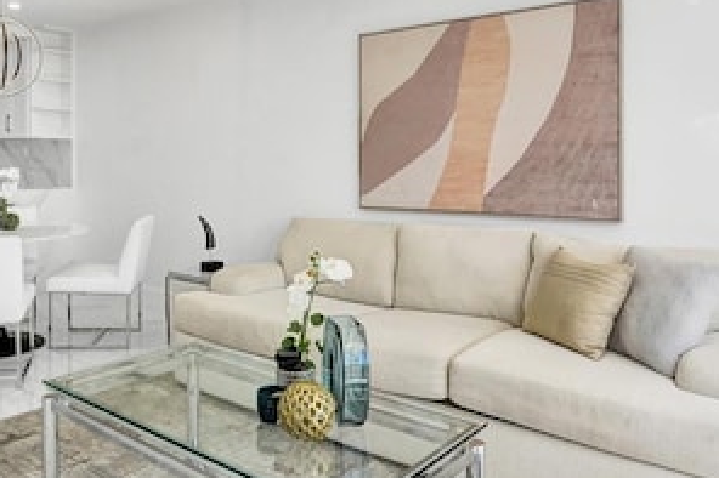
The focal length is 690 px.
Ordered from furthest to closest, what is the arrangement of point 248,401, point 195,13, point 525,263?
point 195,13 → point 525,263 → point 248,401

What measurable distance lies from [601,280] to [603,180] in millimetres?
684

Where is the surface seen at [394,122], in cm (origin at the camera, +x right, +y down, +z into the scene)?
(19, -68, 396)

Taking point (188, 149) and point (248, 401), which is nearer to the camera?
point (248, 401)

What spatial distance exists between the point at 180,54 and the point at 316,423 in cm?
379

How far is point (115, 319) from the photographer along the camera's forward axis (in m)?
5.11

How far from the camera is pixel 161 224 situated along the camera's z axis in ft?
17.5

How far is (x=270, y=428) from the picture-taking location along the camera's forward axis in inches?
82.2

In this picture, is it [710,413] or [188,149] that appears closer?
[710,413]

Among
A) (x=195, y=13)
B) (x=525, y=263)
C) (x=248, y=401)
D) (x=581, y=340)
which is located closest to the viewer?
(x=248, y=401)

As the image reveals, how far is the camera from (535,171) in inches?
140

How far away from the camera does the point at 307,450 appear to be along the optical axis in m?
1.97

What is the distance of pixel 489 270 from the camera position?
346cm

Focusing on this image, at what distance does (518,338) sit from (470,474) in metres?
1.03

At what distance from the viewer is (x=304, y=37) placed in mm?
4304

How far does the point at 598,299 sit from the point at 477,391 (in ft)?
2.00

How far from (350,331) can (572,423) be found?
90cm

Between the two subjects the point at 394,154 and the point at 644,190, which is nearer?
the point at 644,190

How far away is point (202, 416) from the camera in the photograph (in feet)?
7.09

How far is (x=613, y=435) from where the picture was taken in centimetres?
245

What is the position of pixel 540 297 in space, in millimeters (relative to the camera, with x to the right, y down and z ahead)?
(739, 224, 3079)

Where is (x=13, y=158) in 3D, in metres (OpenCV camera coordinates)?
(-3.59, -0.83, 6.65)

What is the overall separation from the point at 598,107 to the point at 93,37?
4.35m
